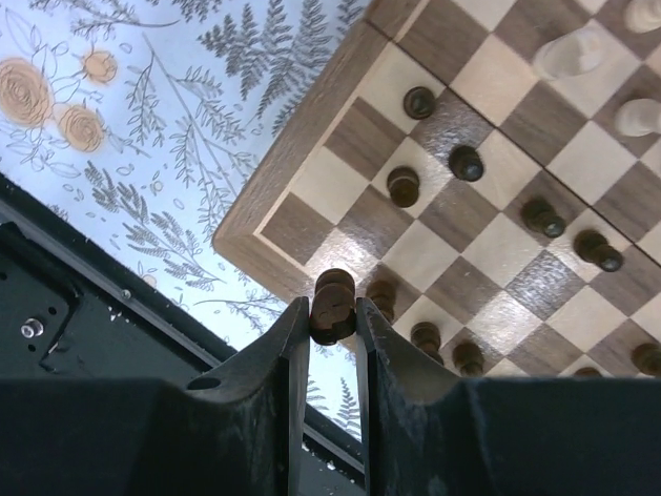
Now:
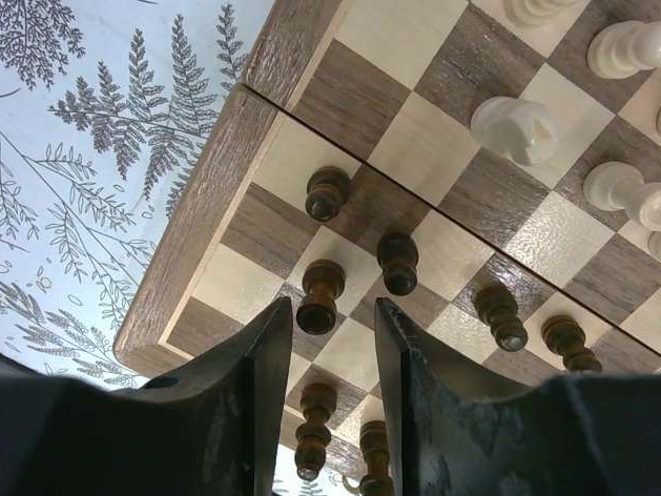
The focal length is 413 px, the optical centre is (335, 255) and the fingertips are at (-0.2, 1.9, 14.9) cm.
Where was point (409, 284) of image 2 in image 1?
[479, 170]
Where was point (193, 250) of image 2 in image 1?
[300, 150]
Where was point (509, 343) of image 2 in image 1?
[549, 229]
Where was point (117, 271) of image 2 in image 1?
[220, 180]
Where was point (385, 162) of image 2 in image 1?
[463, 88]
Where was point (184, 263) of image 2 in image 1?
[290, 161]
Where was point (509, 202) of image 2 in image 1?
[555, 127]
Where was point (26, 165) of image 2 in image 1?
[168, 83]
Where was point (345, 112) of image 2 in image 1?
[438, 46]
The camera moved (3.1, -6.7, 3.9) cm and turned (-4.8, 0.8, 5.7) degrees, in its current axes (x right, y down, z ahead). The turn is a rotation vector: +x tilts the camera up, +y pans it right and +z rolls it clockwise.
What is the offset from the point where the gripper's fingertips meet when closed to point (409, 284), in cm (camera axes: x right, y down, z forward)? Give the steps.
In image 1: (479, 170)
Lens distortion: small
Corrected for the turn = (479, 170) rotated by (4.8, -0.8, -5.7) degrees = (465, 120)
Disparity in y = 120 - 284 = -164 px
Pixels from centre = 120 - 255 = -135 px
Depth = (focal length * move down - pixels from centre * move ahead) / disparity = (413 * (-6.7) - (-135) * 3.9) / (-164) = (-2767.1 - (-526.5)) / (-164) = -2240.6 / (-164) = 13.7 cm
Right of the camera = (x - centre x) * depth / focal length = (409 - 335) * 13.7 / 413 = 2.5 cm
Down from the camera = (y - centre y) * depth / focal length = (284 - 255) * 13.7 / 413 = 1.0 cm
Offset = (right, down, depth) - fingertips = (2.5, 1.0, 13.7) - (-0.2, 1.9, 14.9) = (2.7, -0.9, -1.2) cm
Would the fingertips close on that exact spot? maybe
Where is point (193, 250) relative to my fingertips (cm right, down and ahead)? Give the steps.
In image 1: (300, 150)
Lens distortion: small
Corrected for the turn = (300, 150) rotated by (4.8, -0.8, -5.7) degrees = (281, 117)
Disparity in y = 117 - 250 = -133 px
Pixels from centre = 117 - 255 = -138 px
Depth = (focal length * move down - pixels from centre * move ahead) / disparity = (413 * (-6.7) - (-138) * 3.9) / (-133) = (-2767.1 - (-538.2)) / (-133) = -2228.9 / (-133) = 16.8 cm
Right of the camera = (x - centre x) * depth / focal length = (193 - 335) * 16.8 / 413 = -5.8 cm
Down from the camera = (y - centre y) * depth / focal length = (250 - 255) * 16.8 / 413 = -0.2 cm
Offset = (right, down, depth) - fingertips = (-5.8, -0.2, 16.8) - (-0.2, 1.9, 14.9) = (-5.6, -2.1, 1.9) cm
Would the fingertips close on that exact spot? no
